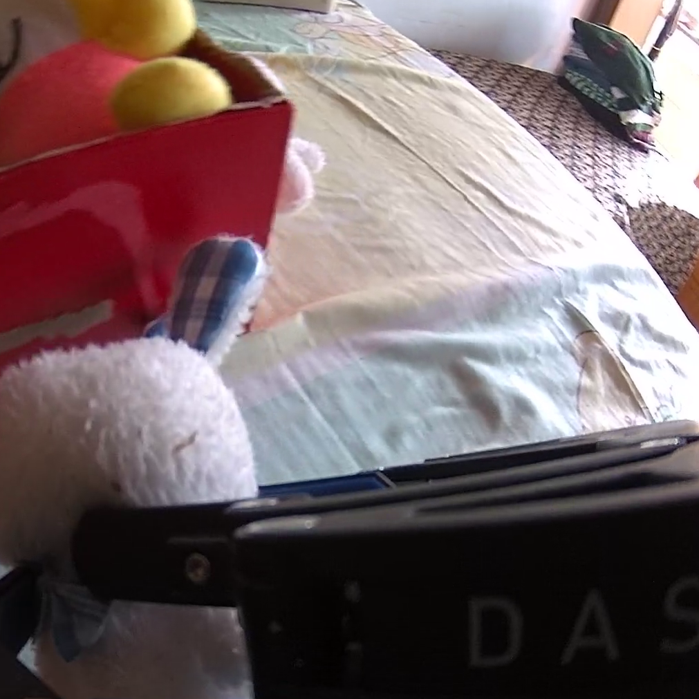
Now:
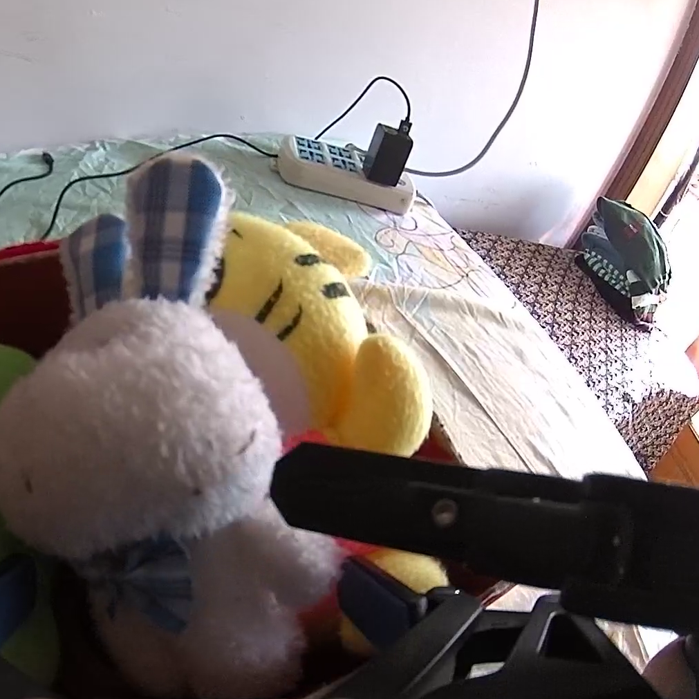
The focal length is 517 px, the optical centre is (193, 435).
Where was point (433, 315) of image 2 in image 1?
[347, 76]
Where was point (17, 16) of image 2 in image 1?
out of view
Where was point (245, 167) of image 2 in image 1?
out of view
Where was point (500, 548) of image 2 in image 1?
on the gripper
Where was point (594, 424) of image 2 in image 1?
[549, 173]
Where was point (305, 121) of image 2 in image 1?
out of view
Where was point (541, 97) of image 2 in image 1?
out of view
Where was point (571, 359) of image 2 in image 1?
[550, 156]
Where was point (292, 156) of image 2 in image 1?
out of view
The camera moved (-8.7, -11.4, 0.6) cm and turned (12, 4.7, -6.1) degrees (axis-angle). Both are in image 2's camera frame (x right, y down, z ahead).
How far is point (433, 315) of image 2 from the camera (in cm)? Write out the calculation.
Same point in image 1: (347, 76)
Lens distortion: too large to triangulate
Estimated depth: about 43.4 cm
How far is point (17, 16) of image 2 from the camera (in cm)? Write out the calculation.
Same point in image 1: out of view, so can't triangulate
Estimated depth: about 37.1 cm
